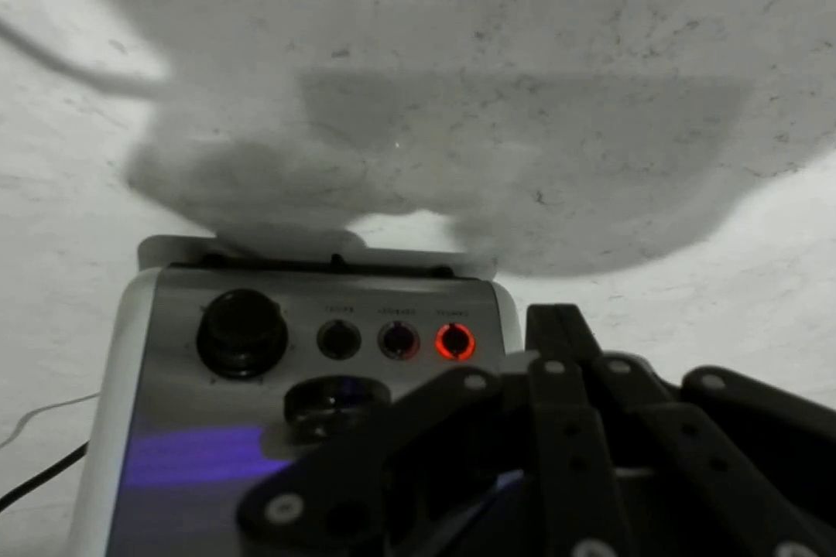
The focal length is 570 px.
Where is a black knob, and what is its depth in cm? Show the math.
Pixel: (241, 331)
Endpoints: (197, 334), (286, 334)
Size in pixels = 286 - 197 = 89 px
Real size ~ 2.9 cm
Depth = focal length * real size / size in pixels = 570 * 2.9 / 89 = 18.6 cm
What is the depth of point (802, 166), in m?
0.23
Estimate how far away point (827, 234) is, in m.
0.27
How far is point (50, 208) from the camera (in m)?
0.21
